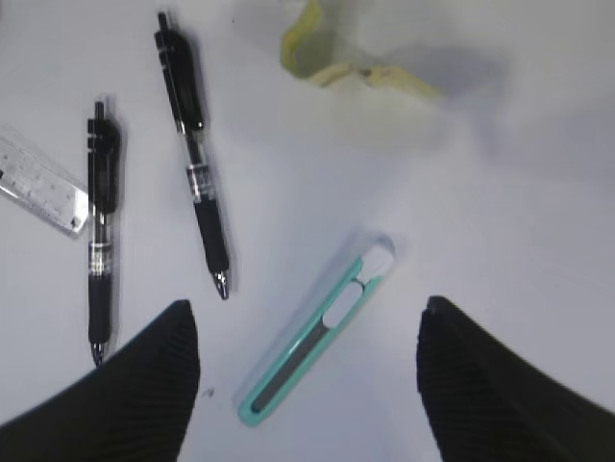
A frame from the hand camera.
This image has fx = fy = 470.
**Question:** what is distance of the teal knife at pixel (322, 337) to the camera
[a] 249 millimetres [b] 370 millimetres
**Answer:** [a] 249 millimetres

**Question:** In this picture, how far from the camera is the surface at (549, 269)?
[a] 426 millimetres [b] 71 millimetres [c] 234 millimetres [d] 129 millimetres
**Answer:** [c] 234 millimetres

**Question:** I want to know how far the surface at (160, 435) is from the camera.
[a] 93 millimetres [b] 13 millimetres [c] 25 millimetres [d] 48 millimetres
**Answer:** [a] 93 millimetres

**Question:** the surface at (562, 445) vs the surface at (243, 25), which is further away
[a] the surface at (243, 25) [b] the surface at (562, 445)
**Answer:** [a] the surface at (243, 25)

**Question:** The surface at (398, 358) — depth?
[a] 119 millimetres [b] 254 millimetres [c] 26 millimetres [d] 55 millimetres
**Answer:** [b] 254 millimetres

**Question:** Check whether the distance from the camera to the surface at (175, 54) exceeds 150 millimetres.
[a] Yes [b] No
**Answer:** [a] Yes

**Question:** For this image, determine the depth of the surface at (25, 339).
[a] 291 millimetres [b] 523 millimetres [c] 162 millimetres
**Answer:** [a] 291 millimetres

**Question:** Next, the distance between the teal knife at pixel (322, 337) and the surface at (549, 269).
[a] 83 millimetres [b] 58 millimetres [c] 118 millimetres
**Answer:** [c] 118 millimetres

